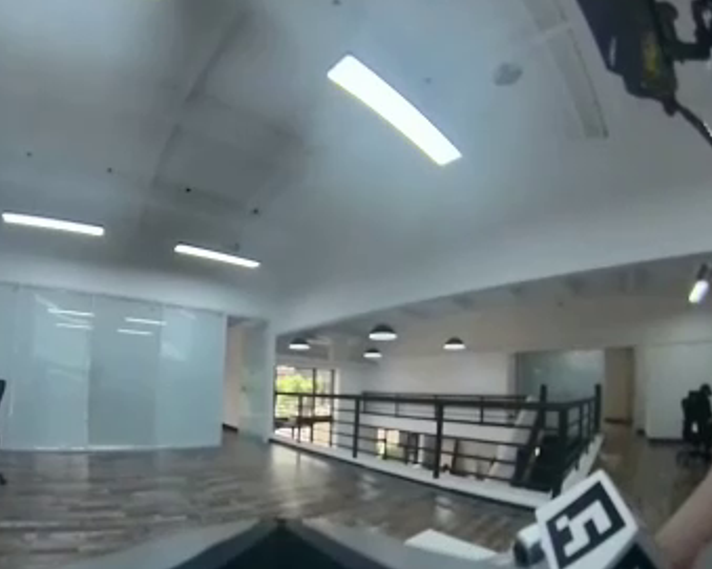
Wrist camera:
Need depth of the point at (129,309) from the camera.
12 ft
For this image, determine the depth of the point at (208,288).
15 ft
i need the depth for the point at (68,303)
10 ft
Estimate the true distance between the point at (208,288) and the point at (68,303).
7 ft
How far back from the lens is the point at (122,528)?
4 ft
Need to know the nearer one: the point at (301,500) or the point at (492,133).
The point at (301,500)
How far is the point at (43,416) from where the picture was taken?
8 ft
